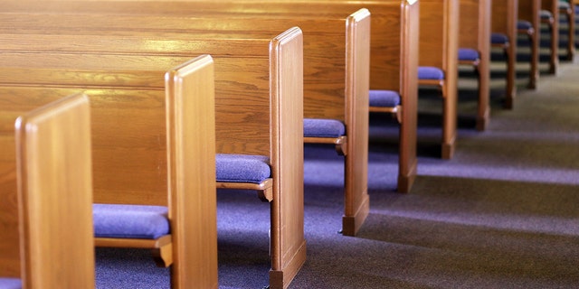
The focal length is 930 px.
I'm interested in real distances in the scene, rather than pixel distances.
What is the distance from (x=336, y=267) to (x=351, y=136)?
2.12 feet

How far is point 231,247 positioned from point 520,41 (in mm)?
6743

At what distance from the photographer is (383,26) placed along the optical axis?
4.67 m

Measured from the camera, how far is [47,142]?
2105 millimetres

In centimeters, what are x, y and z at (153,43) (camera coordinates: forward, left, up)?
(347, 51, 38)

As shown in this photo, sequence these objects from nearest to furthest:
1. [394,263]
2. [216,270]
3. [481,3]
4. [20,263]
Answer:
1. [20,263]
2. [216,270]
3. [394,263]
4. [481,3]

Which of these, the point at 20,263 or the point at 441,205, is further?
the point at 441,205

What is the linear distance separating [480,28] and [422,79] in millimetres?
793

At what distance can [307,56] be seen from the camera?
4113 mm

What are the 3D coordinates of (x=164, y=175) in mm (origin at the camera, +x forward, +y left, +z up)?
(2926, 395, -98)

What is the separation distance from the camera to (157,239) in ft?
8.60

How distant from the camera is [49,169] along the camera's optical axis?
212cm

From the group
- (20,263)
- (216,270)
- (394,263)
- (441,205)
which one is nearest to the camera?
(20,263)

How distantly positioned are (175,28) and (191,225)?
157 centimetres

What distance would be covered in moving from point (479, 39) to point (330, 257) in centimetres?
254

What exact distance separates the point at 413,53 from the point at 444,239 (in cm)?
115

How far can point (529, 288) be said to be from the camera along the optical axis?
11.2 feet

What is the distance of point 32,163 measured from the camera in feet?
6.69

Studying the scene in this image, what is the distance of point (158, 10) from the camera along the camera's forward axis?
4.73 m

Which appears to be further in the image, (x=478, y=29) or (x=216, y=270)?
(x=478, y=29)

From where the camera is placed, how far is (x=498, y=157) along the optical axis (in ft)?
17.7

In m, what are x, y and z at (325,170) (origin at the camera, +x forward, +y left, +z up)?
(5.21, -0.20, -0.14)

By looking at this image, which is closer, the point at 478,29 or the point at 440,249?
the point at 440,249
